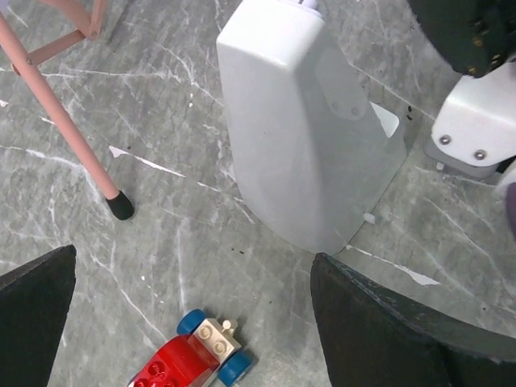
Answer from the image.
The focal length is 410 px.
(1) In a straight line, how far is the pink pole seen at column 70, row 135 from the fingertips in m?
Solution: Right now, the pink pole seen at column 70, row 135 is 0.229 metres from the gripper tips.
